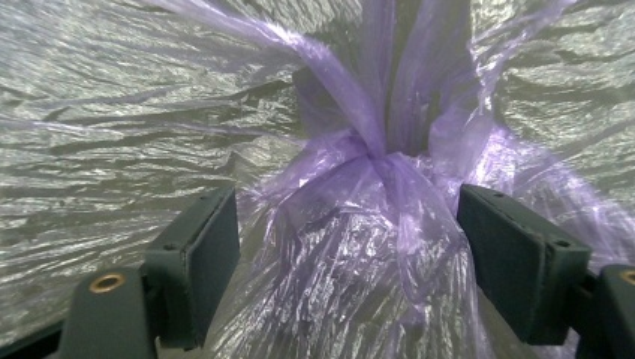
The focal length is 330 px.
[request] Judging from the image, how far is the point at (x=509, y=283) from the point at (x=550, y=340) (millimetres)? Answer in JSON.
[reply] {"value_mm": 13}
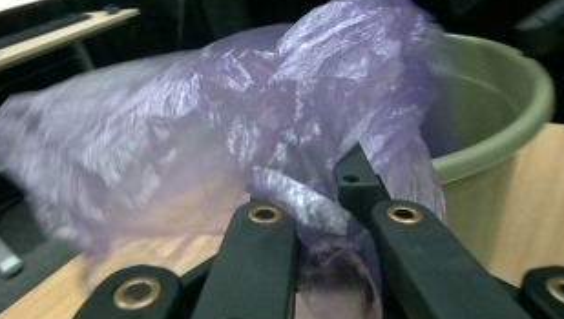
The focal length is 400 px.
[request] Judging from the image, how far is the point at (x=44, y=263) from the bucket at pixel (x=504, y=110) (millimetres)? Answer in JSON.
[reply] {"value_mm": 1695}
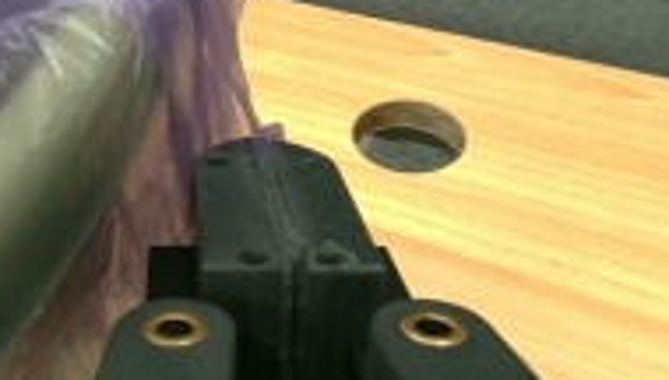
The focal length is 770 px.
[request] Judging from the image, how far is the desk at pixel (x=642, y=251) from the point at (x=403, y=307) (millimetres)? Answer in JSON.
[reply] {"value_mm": 259}
